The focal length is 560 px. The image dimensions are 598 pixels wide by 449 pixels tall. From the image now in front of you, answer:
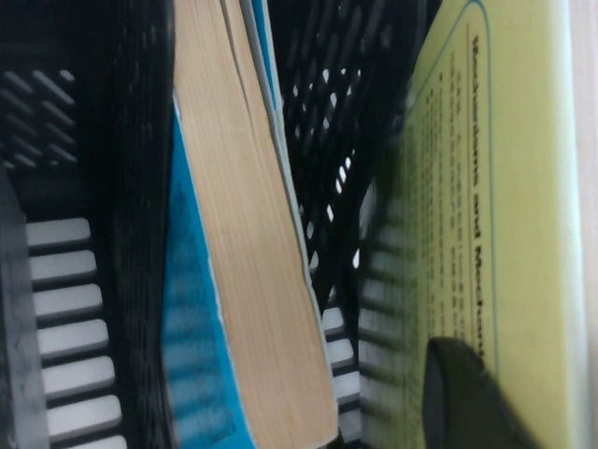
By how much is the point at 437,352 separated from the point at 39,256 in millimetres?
343

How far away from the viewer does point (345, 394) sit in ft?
1.325

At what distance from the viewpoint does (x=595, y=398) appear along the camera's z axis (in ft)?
0.238

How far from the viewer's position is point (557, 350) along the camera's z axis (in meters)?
0.076

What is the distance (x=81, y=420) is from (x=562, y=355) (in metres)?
0.334

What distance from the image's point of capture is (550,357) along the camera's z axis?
0.078m

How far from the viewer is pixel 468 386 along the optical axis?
0.089m

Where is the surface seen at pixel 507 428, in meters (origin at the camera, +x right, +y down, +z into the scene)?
(0.029, 0.027, 0.077)

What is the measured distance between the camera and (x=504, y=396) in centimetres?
8.8

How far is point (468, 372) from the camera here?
93mm

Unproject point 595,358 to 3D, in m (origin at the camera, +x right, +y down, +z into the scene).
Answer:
(0.038, 0.016, 0.072)

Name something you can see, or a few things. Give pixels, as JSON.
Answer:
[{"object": "yellow cover", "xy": [523, 187]}]

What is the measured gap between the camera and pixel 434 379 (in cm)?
10.1
